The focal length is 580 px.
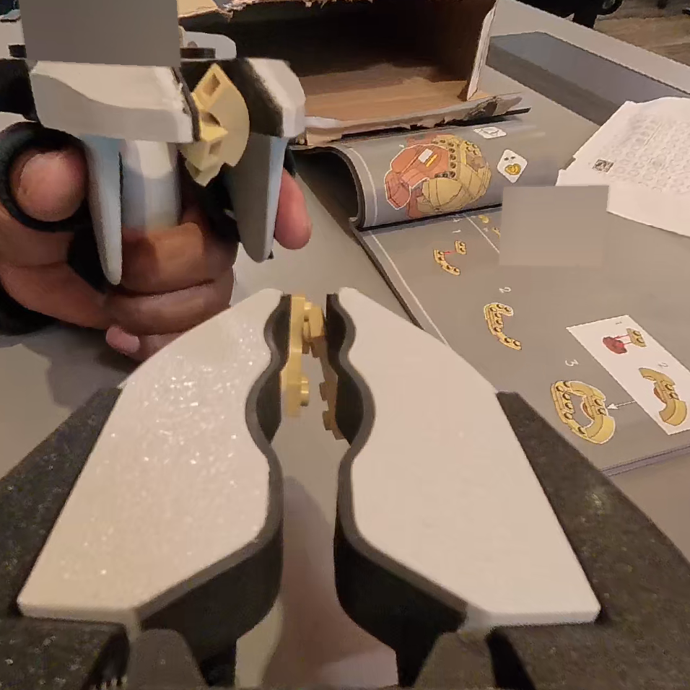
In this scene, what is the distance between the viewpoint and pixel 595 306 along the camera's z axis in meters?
0.299

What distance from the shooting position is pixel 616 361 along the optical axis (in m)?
0.270

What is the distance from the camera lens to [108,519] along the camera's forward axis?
0.235ft

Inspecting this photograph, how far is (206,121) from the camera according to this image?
0.129 meters

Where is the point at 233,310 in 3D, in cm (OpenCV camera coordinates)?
(-2.2, -0.7, 11.4)

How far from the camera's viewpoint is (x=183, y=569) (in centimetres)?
6.7

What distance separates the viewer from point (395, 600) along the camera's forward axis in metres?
0.070

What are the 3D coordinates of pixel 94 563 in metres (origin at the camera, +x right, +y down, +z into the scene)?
(-0.029, 0.025, 0.066)

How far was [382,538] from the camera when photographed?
0.072 meters

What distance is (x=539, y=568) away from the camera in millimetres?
70

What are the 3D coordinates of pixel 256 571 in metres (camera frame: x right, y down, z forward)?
(-0.011, 0.028, 0.070)

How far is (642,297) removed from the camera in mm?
308
